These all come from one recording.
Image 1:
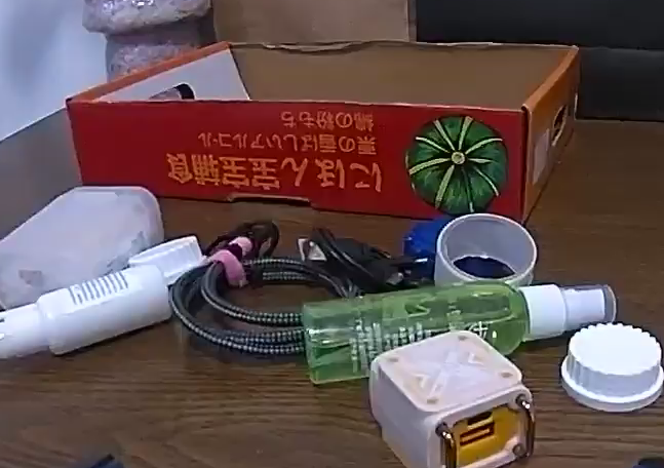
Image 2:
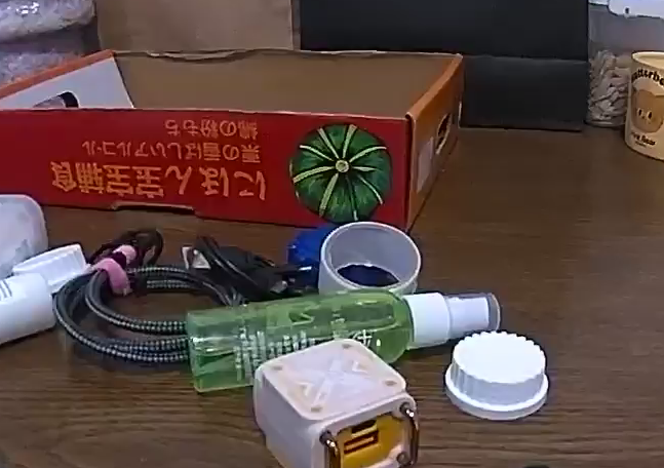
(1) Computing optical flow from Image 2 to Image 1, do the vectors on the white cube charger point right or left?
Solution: Right
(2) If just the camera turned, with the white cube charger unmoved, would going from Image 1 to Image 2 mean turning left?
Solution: No
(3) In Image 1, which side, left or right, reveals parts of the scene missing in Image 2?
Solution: Left
